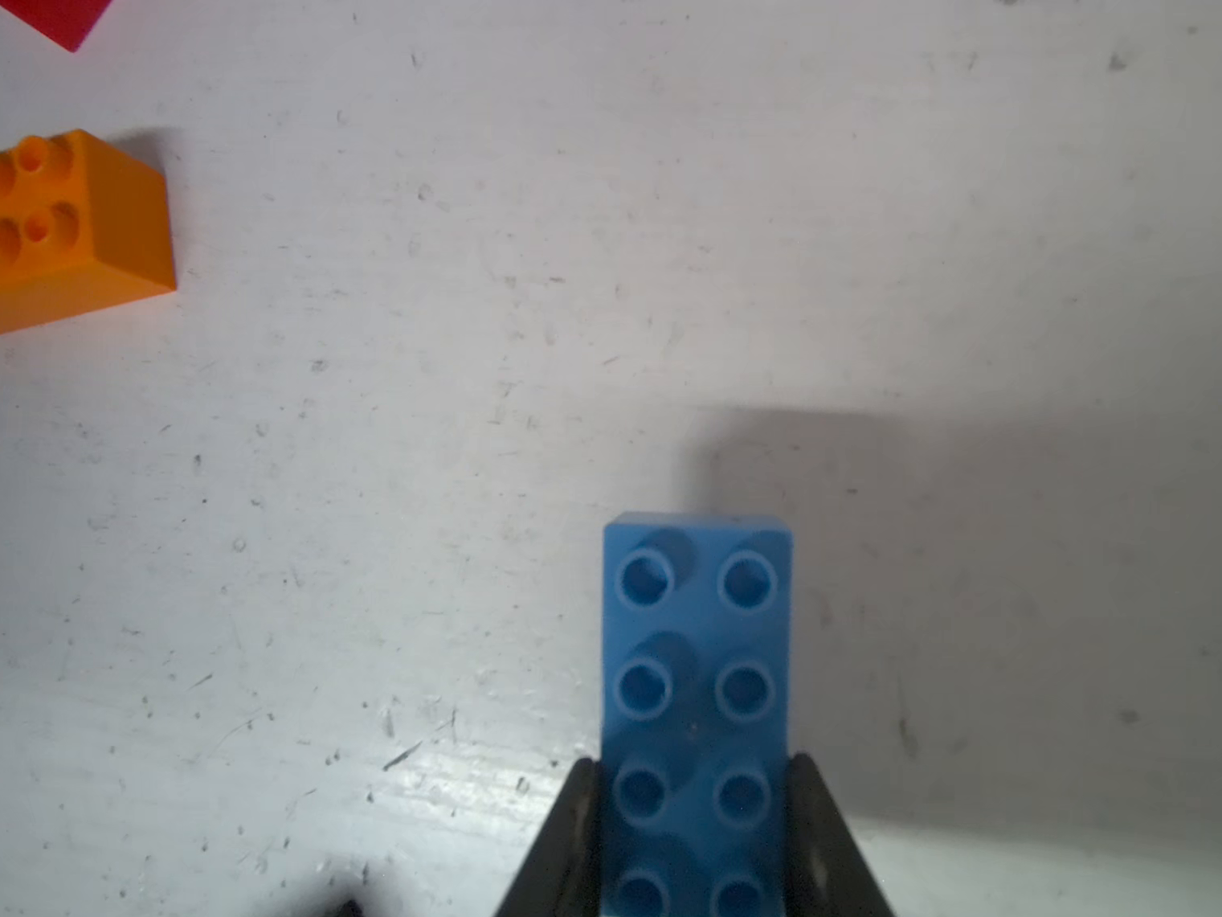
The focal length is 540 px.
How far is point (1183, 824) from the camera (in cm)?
11.6
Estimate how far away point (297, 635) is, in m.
0.137
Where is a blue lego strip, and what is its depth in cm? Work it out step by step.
Pixel: (694, 574)
Edge pixels: (603, 720), (786, 725)
Apparent size = √((786 − 603)² + (725 − 720)²) = 183 px
Physical size ≈ 3.0 cm
Distance = focal length × physical size / apparent size = 540 × 3.0 / 183 = 8.9 cm
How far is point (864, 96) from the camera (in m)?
0.129
